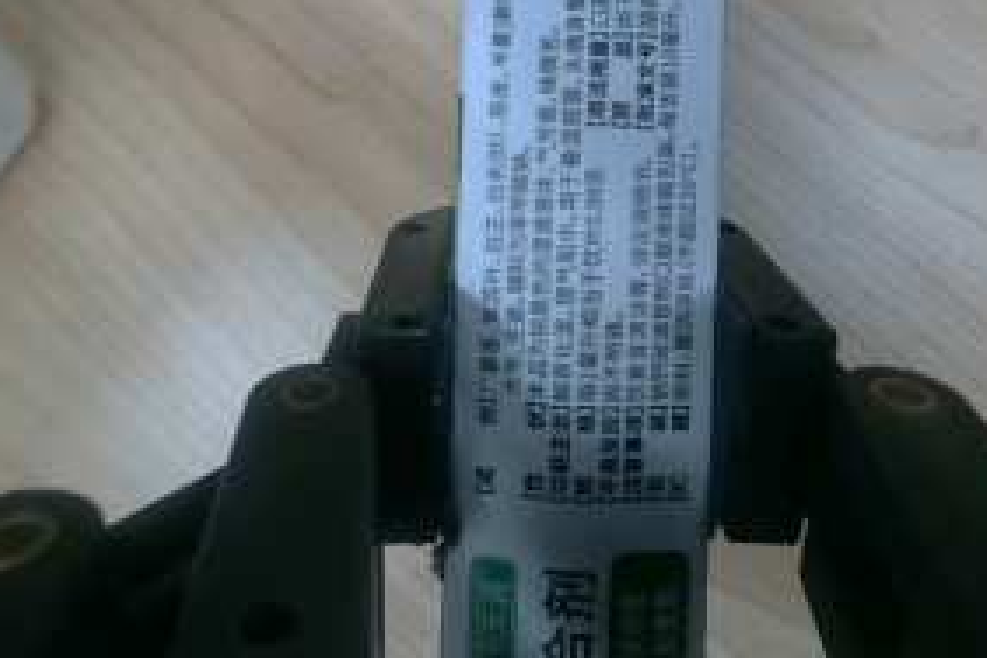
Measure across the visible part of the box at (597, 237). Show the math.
Real size: about 2.8 cm
Opposite edges: (457, 234), (719, 241)
Size in the image = sqrt((719 - 457)^2 + (241 - 234)^2) = 262 px
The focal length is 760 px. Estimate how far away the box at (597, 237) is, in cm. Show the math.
Distance from the camera = focal length * real size / size in the image = 760 * 2.8 / 262 = 8.1 cm
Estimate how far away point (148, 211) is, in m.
0.179
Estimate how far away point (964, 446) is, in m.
0.065
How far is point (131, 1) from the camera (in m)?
0.179
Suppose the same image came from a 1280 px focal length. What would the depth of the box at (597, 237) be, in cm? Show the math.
Distance from the camera = focal length * real size / size in the image = 1280 * 2.8 / 262 = 13.7 cm
